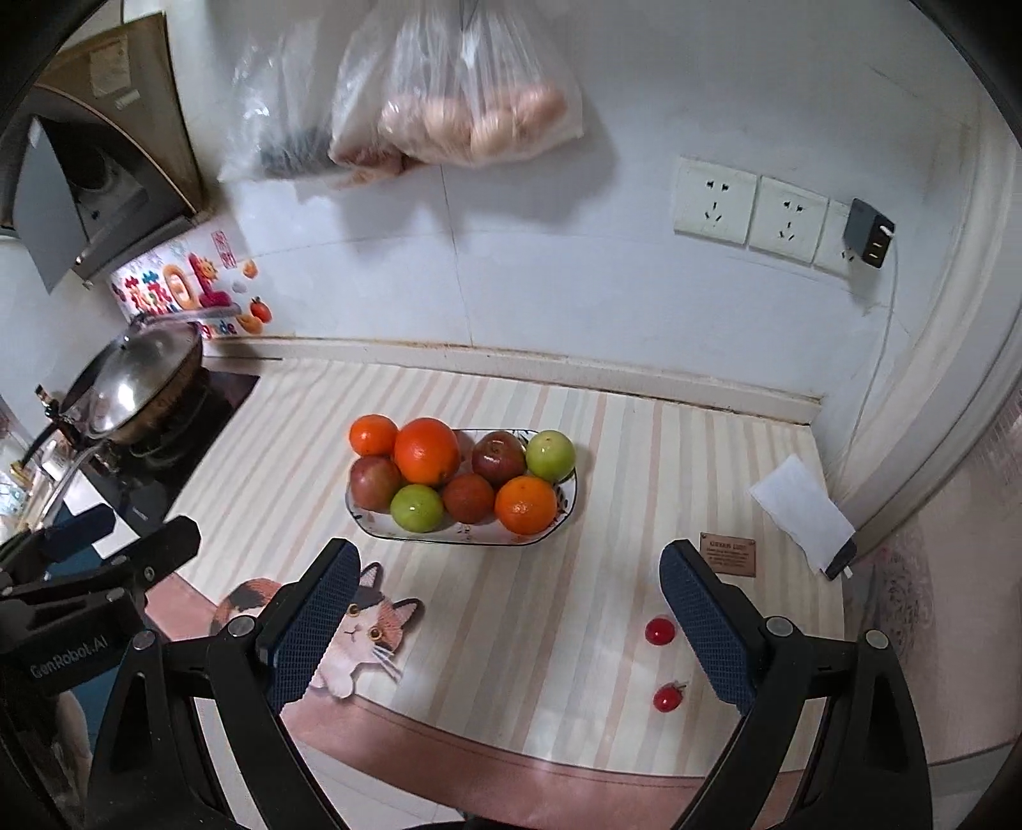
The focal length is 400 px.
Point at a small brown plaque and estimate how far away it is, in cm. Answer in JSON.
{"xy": [729, 554], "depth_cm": 38.5}
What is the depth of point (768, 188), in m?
0.286
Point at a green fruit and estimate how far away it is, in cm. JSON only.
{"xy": [548, 453], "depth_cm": 41.3}
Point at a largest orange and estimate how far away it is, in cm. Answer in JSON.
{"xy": [427, 456], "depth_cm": 42.6}
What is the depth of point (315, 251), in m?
0.506
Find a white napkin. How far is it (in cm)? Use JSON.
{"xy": [789, 494], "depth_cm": 40.5}
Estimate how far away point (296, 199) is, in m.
0.436
